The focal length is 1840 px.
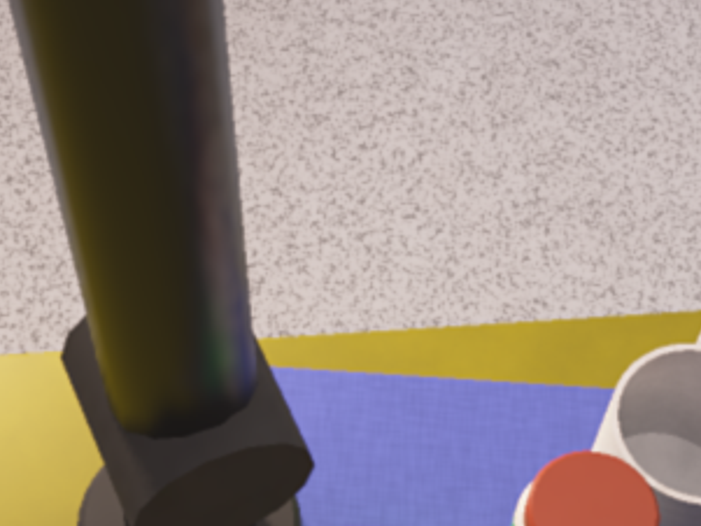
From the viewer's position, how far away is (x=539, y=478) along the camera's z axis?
81.2 centimetres

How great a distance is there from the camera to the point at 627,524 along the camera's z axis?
0.80m

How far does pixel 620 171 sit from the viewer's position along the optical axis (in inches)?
88.04

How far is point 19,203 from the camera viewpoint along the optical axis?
215.4cm
